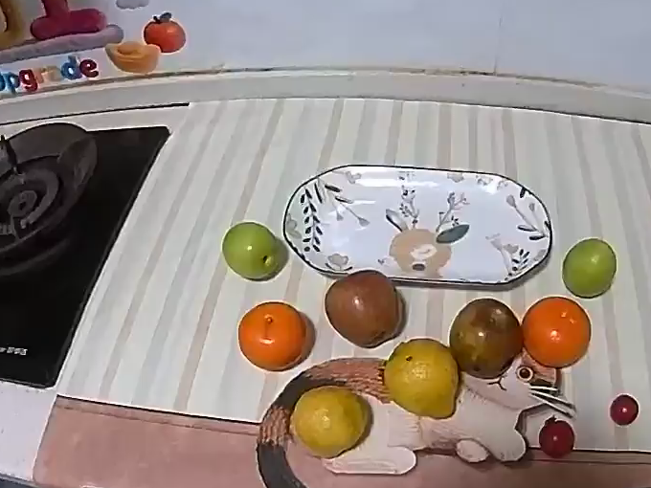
1. Which of the two, the plate located at 413,225 or the orange located at 556,328, is longer in real life?
A) the orange B) the plate
B)
2. Compared to the orange located at 556,328, is the green apple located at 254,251 more to the left or to the right in this photo?
A) left B) right
A)
3. Tell me the move, in the camera's own directions (left/right, up/down, forward/back), that brings the plate located at 413,225 to where the green apple located at 254,251 is.
A) right 16 cm, down 3 cm, back 6 cm B) right 16 cm, up 3 cm, back 6 cm C) left 16 cm, down 3 cm, back 6 cm D) left 16 cm, up 3 cm, back 6 cm
C)
4. in the picture, is the orange located at 556,328 down or up relative to the plate located at 413,225?
A) down B) up
A)
